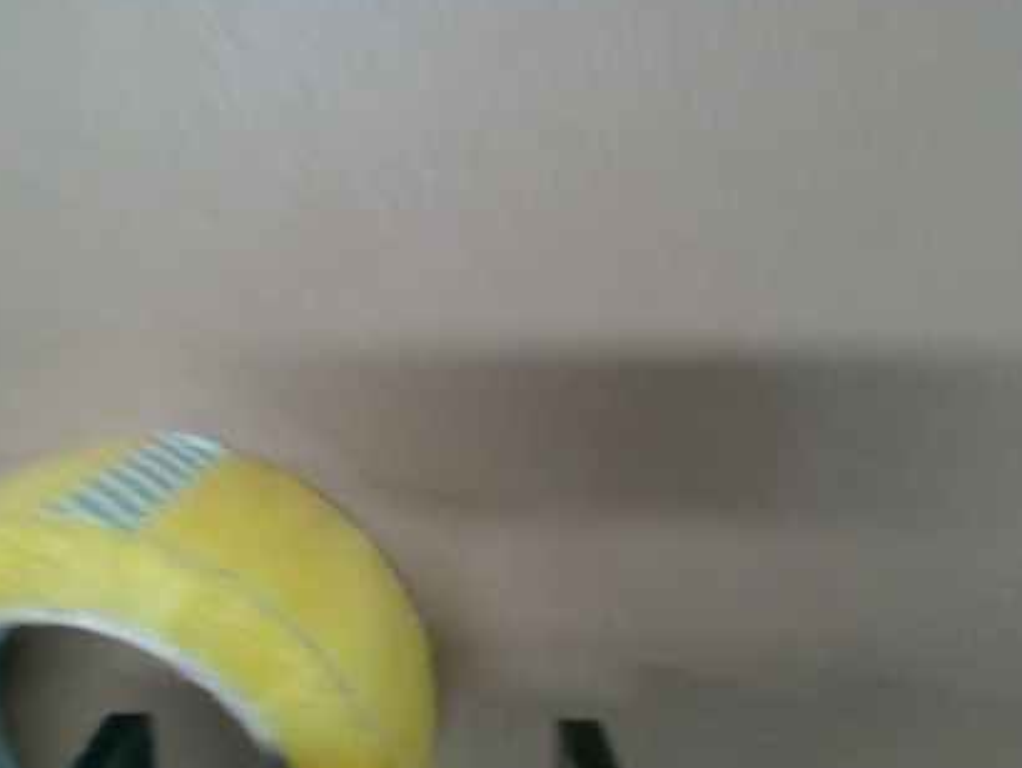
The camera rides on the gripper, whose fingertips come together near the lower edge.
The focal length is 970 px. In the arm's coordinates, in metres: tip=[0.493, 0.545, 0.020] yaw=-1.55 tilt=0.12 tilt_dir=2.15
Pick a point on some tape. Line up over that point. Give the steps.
Tape: pixel (178, 547)
Spot straight below the gripper: (361, 764)
Gap right in the picture ≈ -0.024 m
Gap up in the picture ≈ 0.044 m
Picture right, in the arm's axes = (cos(yaw), sin(yaw)) = (cos(-1.55), sin(-1.55)) = (0.021, -1.000)
Picture up, in the arm's axes = (-sin(yaw), cos(yaw)) = (1.000, 0.021)
Move = gap right · picture right + gap up · picture up = -0.024 · (0.021, -1.000) + 0.044 · (1.000, 0.021) = (0.043, 0.025) m
Target = tip + move = (0.493, 0.545) + (0.043, 0.025) = (0.536, 0.570) m
Length of the move = √(0.043² + 0.025²) = 0.050 m
Already lined up (within 0.02 m)? 0.050 ≥ 0.02, so no
